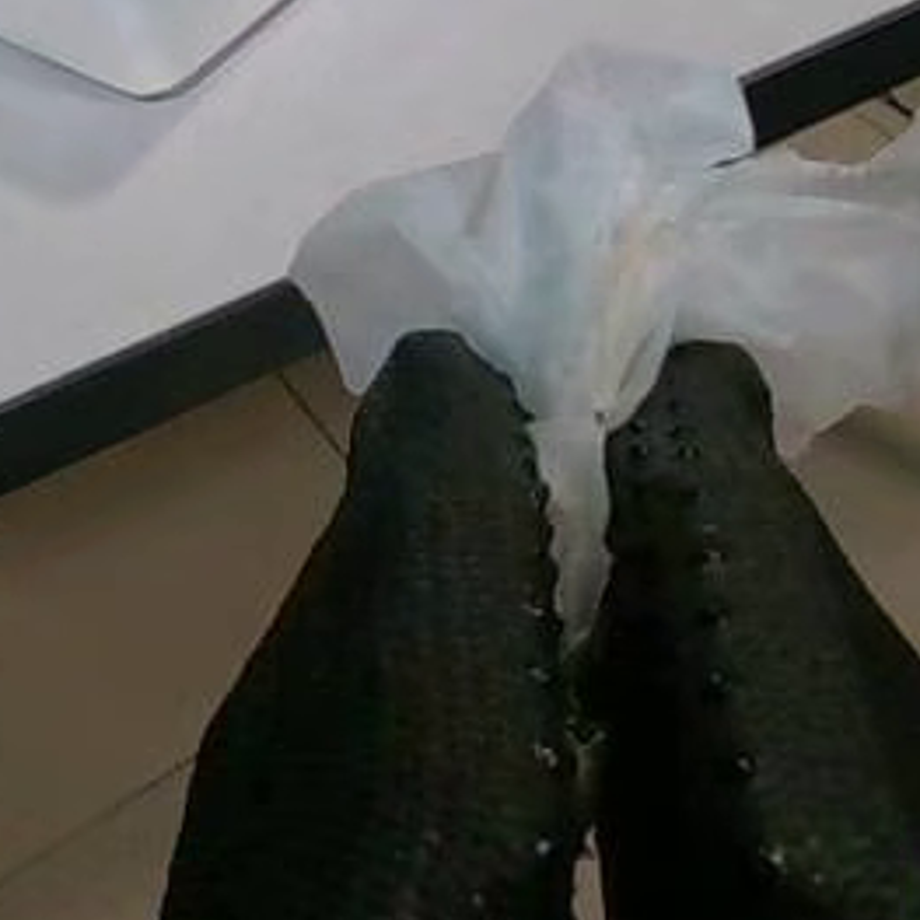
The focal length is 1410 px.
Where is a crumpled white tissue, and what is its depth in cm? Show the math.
Pixel: (683, 232)
Edge pixels: (545, 83), (816, 435)
Size in pixels = sqrt((816 - 545)^2 + (435 - 83)^2) = 444 px
True size: about 3.0 cm
Distance from the camera = focal length * true size / size in pixels = 1410 * 3.0 / 444 = 9.5 cm
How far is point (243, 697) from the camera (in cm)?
6.6
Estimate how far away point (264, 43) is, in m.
0.234
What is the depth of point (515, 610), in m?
0.064
